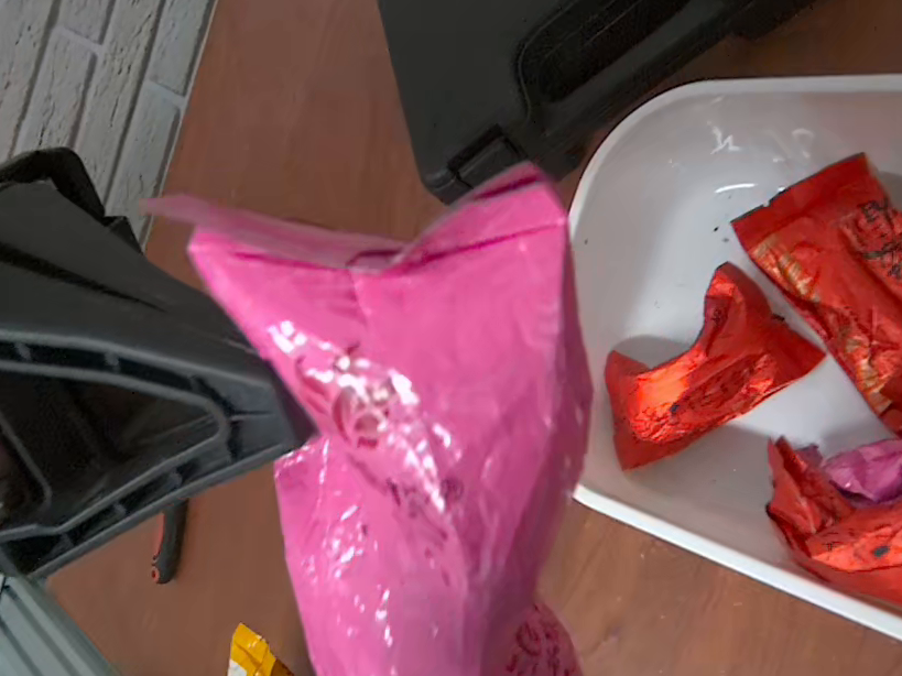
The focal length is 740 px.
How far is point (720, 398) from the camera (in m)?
0.305
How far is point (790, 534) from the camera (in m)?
0.241
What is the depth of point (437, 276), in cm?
9.6
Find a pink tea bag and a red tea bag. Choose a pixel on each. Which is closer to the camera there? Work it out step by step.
Pink tea bag: at (421, 344), depth ~ 9.6 cm
Red tea bag: at (745, 358), depth ~ 29.5 cm
Depths: 9.6 < 29.5
Closer: pink tea bag
